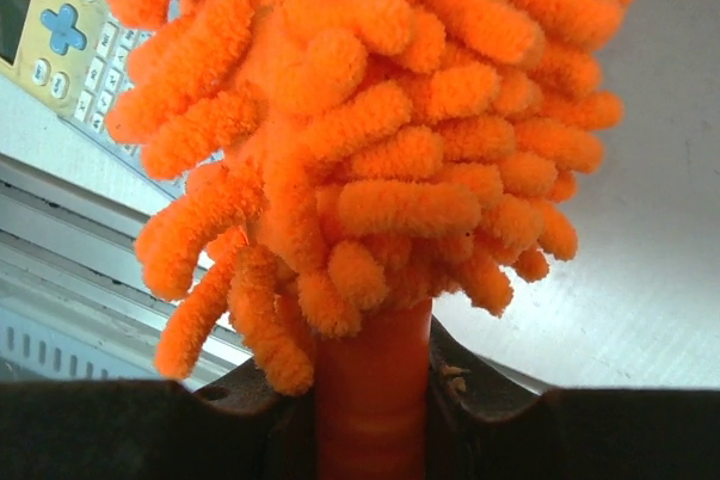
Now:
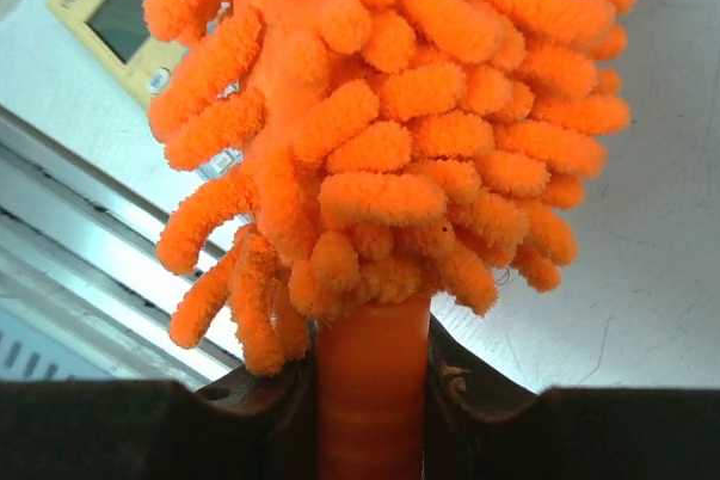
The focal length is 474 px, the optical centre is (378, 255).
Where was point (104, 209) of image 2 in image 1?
[53, 203]
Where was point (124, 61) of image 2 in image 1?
[11, 62]
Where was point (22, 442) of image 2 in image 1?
on the gripper
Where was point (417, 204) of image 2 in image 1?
moved
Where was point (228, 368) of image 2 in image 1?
hidden
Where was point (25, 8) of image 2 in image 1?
out of view
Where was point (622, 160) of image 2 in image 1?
hidden
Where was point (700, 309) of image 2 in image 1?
[633, 176]
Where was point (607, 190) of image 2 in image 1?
hidden
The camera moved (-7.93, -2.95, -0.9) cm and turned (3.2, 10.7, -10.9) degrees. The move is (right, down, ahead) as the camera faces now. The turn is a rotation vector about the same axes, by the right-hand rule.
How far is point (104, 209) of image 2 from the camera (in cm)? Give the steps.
Match in image 1: (53, 203)
Lens distortion: small
With the camera's turn undone = (53, 203) rotated by (-3.2, -10.7, 10.9) degrees = (-77, 144)
Shift in x = -77 - 104 = -181 px
Pixels from centre = -77 - 378 = -455 px
Depth = (focal length × move right - pixels from centre × move ahead) / shift = (474 × (-7.93) - (-455) × (-0.9)) / (-181) = (-3758.82 - 409.5) / (-181) = -4168.32 / (-181) = 23.0 cm
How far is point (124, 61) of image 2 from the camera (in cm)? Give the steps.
Match in image 1: (11, 62)
Lens distortion: small
With the camera's turn undone = (11, 62) rotated by (-3.2, -10.7, 10.9) degrees = (-91, -23)
Shift in x = -91 - 124 = -215 px
Pixels from centre = -91 - 378 = -469 px
Depth = (focal length × move right - pixels from centre × move ahead) / shift = (474 × (-7.93) - (-469) × (-0.9)) / (-215) = (-3758.82 - 422.1) / (-215) = -4180.92 / (-215) = 19.4 cm
